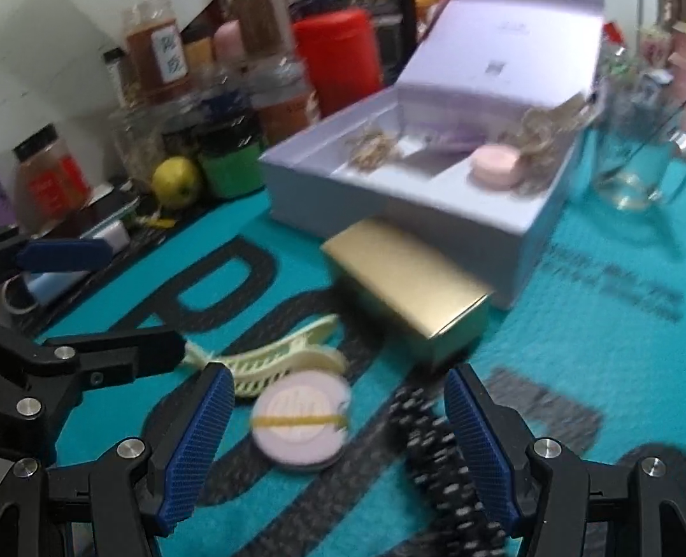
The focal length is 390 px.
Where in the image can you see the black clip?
[449, 486]

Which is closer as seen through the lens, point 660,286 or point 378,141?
point 660,286

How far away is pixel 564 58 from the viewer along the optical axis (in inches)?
13.05

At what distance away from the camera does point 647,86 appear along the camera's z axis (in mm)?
252

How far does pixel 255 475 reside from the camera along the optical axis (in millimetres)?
176

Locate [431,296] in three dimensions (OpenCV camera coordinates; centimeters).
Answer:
(4.6, 0.9, 19.9)

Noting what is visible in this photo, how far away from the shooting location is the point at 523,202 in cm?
30.6

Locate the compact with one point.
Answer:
(299,421)

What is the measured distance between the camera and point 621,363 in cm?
18.4

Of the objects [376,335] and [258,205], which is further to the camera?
[258,205]

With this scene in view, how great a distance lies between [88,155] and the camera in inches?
16.01

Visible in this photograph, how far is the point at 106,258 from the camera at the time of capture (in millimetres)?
198

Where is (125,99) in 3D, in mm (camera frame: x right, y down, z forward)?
(-263, -214, 384)

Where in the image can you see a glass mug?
(641, 160)

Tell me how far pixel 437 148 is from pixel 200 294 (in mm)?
281

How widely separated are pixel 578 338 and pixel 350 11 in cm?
40.9

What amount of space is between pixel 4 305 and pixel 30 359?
322 mm

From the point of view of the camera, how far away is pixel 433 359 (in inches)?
7.64

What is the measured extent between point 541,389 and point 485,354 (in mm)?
39

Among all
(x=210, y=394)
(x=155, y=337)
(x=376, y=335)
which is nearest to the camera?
(x=210, y=394)
